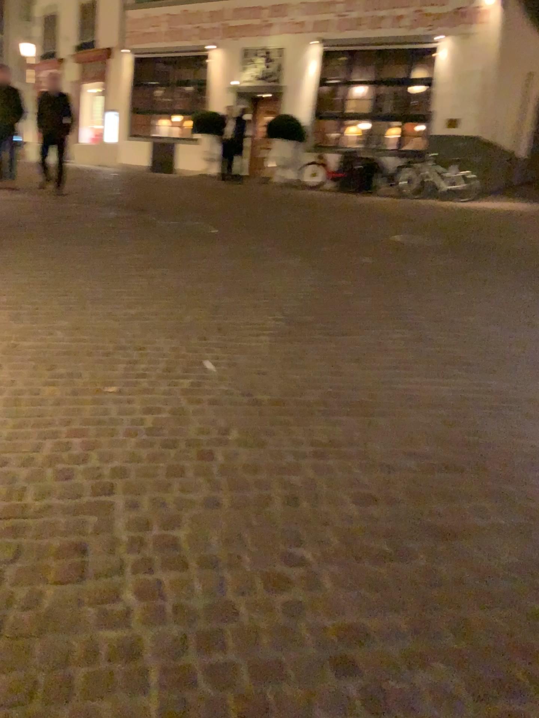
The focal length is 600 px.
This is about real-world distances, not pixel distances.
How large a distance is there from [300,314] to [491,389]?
62.7 inches

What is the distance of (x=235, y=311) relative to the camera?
4.49 m

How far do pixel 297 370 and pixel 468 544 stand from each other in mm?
1616

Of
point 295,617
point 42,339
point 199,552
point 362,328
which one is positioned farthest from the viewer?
point 362,328

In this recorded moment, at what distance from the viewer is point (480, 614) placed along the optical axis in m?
1.81

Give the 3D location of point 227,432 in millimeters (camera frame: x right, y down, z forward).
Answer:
(-192, 378, 2783)

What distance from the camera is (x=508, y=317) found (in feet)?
16.3

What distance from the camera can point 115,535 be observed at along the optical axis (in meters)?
2.01

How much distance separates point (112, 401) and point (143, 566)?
1.23 meters

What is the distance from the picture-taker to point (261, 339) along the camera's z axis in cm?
399

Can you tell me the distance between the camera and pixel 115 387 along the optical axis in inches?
123

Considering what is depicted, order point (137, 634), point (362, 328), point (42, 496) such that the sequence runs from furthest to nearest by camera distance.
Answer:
1. point (362, 328)
2. point (42, 496)
3. point (137, 634)

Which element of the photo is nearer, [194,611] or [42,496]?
[194,611]

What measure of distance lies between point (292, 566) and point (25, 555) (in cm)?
85

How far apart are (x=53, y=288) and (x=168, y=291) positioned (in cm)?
88

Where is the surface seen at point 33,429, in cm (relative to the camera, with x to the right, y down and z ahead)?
(-105, 35, 266)

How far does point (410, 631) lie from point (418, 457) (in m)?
1.08

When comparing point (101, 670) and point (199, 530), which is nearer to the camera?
point (101, 670)

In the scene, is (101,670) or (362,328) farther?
(362,328)

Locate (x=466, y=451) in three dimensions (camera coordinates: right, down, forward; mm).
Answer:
(930, 473, 2807)

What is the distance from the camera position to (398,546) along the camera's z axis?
209 cm

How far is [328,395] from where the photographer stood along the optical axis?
3.26 metres

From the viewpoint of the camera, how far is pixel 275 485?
239 centimetres
